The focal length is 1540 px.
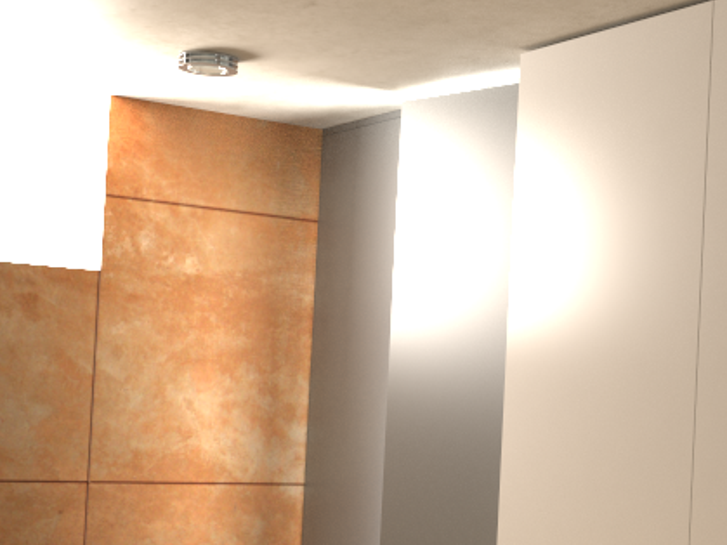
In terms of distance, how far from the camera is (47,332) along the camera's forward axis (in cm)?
528

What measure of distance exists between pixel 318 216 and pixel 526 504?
1.98 meters

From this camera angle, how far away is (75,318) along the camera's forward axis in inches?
210

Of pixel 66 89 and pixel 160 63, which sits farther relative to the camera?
pixel 66 89

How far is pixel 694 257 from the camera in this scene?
3.58 m

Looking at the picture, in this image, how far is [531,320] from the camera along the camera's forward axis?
415cm

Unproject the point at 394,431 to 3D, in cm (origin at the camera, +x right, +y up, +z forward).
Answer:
(10, -51, 491)

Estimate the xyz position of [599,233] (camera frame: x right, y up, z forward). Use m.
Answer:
(0.60, 0.10, 3.92)

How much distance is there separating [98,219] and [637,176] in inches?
89.5

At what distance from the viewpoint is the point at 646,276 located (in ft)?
12.3

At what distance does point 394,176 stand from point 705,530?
2.17m

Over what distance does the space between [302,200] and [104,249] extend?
77 cm

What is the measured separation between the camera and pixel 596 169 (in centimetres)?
396

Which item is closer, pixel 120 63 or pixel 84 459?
pixel 120 63

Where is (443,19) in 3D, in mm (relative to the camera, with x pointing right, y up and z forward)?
(211, 657, 4071)

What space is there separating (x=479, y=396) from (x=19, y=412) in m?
1.58

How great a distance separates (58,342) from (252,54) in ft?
4.21

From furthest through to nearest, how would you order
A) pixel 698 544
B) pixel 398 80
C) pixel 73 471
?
pixel 73 471
pixel 398 80
pixel 698 544

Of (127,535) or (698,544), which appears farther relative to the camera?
(127,535)

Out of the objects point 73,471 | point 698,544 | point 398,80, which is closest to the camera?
point 698,544

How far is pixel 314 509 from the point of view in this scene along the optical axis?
18.4 feet

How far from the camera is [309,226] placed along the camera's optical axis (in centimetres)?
577

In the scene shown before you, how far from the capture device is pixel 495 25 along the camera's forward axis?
4.08 m
